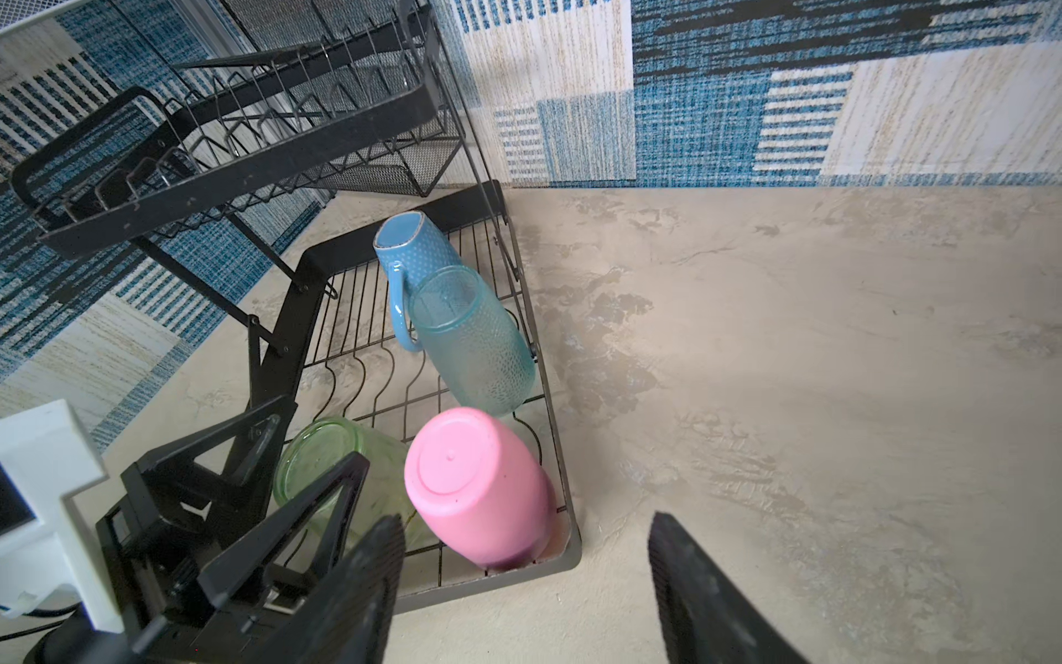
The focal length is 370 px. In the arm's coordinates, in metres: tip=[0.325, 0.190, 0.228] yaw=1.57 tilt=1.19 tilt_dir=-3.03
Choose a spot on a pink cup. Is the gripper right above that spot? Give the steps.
Pink cup: pixel (479, 488)
Going straight down, the gripper lands at: (610, 625)
Error right in the image ~ -0.051 m
Error up in the image ~ 0.046 m
Image right, in the arm's axes = (cos(yaw), sin(yaw)) = (cos(1.57), sin(1.57)) = (0.001, 1.000)
Image up, in the arm's axes = (-sin(yaw), cos(yaw)) = (-1.000, 0.001)
Move = error right * image right + error up * image up = -0.051 * (0.001, 1.000) + 0.046 * (-1.000, 0.001) = (-0.046, -0.051) m
New position = tip + move = (0.325, 0.190) + (-0.046, -0.051) = (0.279, 0.139) m
Length of the move = sqrt((-0.046)**2 + (-0.051)**2) = 0.069 m
Lined up (within 0.02 m)? 0.069 >= 0.02, so no
